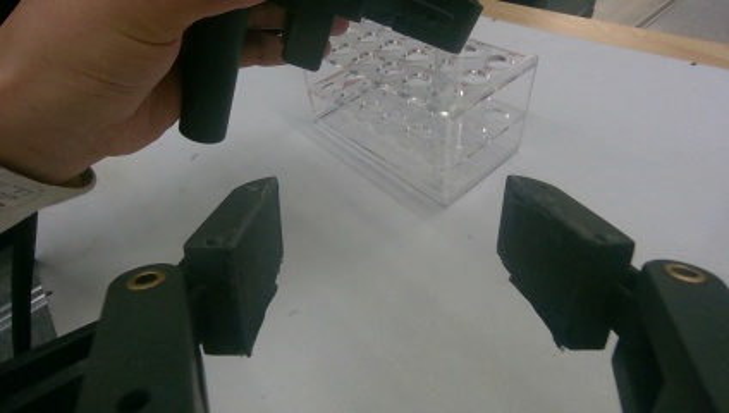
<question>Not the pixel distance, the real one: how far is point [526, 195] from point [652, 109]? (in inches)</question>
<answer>11.2 in</answer>
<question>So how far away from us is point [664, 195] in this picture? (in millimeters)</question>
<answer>233 mm</answer>
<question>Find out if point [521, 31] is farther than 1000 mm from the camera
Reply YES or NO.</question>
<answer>NO</answer>
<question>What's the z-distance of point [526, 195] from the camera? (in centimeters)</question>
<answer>9.0 cm</answer>
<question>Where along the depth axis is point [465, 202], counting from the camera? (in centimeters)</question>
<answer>24.8 cm</answer>
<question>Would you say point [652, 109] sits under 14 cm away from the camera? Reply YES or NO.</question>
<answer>NO</answer>
